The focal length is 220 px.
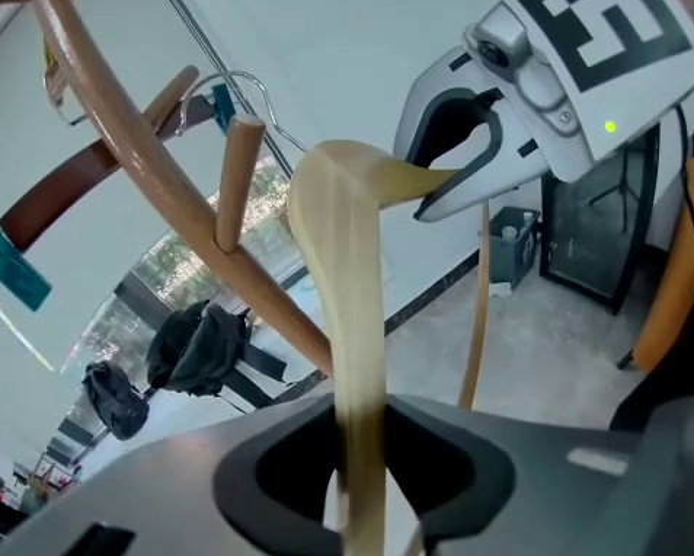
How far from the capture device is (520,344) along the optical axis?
682 mm

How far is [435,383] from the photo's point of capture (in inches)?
29.73

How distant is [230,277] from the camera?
0.15m

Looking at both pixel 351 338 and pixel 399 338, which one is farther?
pixel 399 338

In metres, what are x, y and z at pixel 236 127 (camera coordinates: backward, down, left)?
(-0.101, -0.083, 0.061)

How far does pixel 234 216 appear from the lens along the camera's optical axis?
0.12 metres

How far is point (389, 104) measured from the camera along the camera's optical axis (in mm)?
626

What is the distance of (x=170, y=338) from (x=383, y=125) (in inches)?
41.58

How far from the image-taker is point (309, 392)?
983mm

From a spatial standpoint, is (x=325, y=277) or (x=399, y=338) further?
(x=399, y=338)

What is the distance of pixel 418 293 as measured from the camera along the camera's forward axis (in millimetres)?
1009

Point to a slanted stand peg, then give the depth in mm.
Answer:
(234,185), 108 mm

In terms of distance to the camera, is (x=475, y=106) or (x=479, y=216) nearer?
(x=475, y=106)

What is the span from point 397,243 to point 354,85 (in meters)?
0.58

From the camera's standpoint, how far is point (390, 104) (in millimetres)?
626

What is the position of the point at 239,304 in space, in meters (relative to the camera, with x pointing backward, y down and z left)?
(-1.097, 0.140, 0.573)

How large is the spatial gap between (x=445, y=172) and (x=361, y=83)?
68.4cm

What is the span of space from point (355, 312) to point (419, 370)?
874mm
